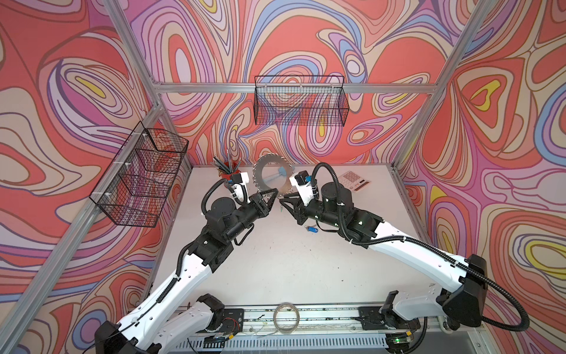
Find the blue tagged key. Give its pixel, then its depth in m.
(309, 228), 0.979 m
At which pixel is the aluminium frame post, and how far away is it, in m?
(156, 88), 0.909 m
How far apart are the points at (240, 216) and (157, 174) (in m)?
0.60
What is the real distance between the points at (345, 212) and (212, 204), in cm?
31.7
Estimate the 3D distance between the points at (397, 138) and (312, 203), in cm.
82.9
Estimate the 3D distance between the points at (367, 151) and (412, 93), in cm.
35.4
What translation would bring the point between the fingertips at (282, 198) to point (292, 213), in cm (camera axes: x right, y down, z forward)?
3.1, 4.2, -3.8
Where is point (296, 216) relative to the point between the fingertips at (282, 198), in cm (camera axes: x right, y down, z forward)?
4.3, 5.1, -5.7
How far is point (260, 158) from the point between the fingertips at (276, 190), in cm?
10.9
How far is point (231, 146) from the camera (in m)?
1.19
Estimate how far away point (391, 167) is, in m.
1.28
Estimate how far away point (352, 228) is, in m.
0.52
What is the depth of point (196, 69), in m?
0.89
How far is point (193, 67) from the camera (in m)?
0.88
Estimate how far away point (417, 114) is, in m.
1.05
